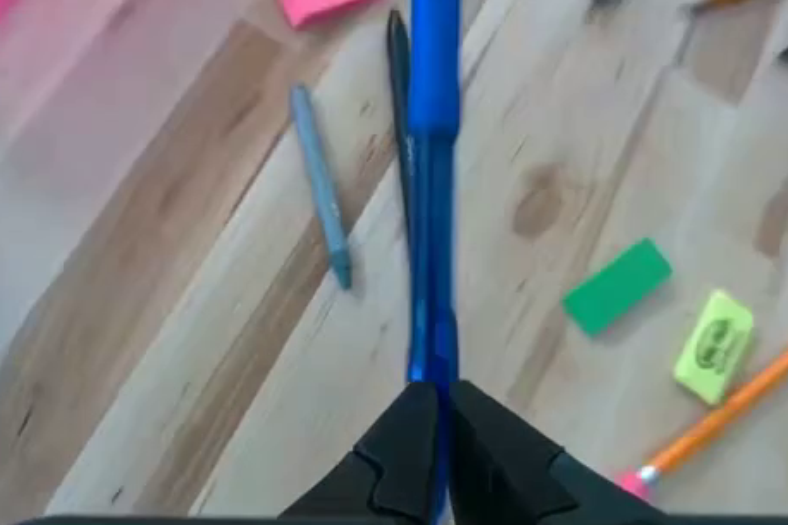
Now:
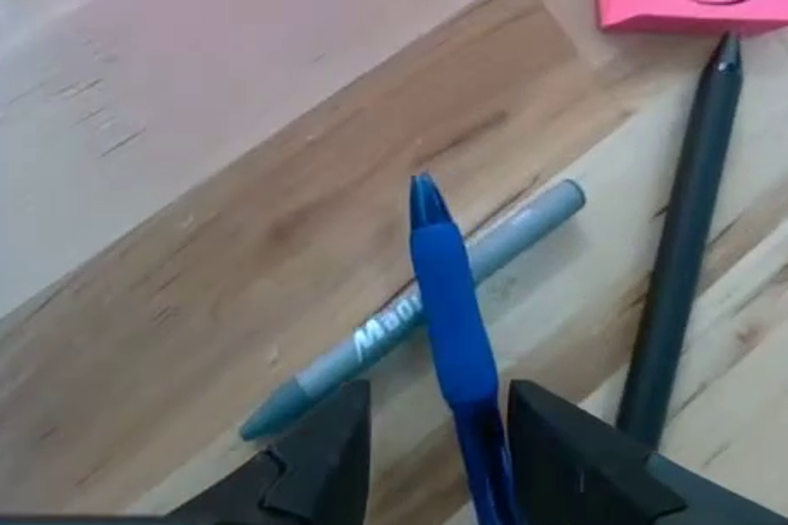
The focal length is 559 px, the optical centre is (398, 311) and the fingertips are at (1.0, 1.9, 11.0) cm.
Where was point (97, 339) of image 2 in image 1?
[97, 280]
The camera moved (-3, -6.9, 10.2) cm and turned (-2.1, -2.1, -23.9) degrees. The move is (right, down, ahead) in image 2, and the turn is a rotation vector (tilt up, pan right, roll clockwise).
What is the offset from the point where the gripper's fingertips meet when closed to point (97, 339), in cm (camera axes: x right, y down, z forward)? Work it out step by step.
Match in image 1: (97, 280)
Lens distortion: small
With the camera's turn undone = (97, 280) rotated by (2.1, 2.1, 23.9) degrees = (162, 147)
Parallax in y = 147 - 339 = -192 px
Pixels from centre = 147 - 311 = -164 px
Depth = (focal length · move down - pixels from centre · move ahead) / parallax = (559 · (-6.9) - (-164) · 10.2) / (-192) = (-3857.1 - (-1672.8)) / (-192) = -2184.3 / (-192) = 11.4 cm
Right of the camera = (x - centre x) · depth / focal length = (97 - 398) · 11.4 / 559 = -6.1 cm
Down from the camera = (y - centre y) · depth / focal length = (339 - 311) · 11.4 / 559 = 0.6 cm
Offset = (right, down, depth) - fingertips = (-6.1, 0.6, 11.4) - (1.0, 1.9, 11.0) = (-7.1, -1.3, 0.4) cm
Between the fingers? no
